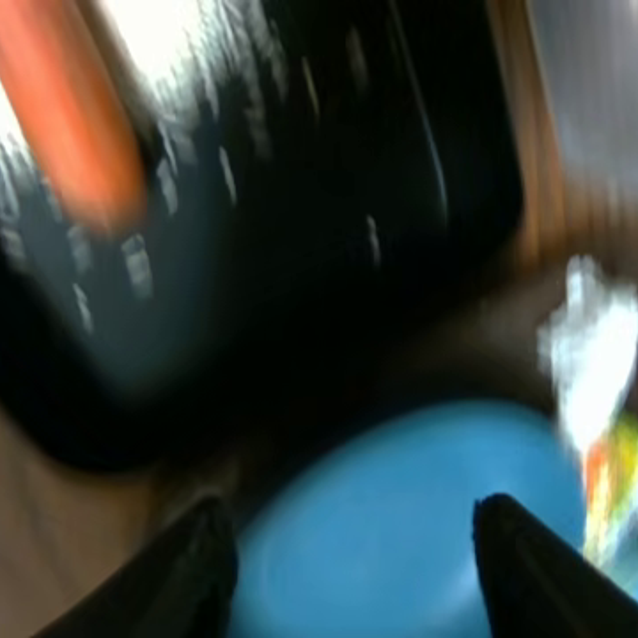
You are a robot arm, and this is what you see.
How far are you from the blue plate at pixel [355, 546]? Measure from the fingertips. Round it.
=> About 9 in
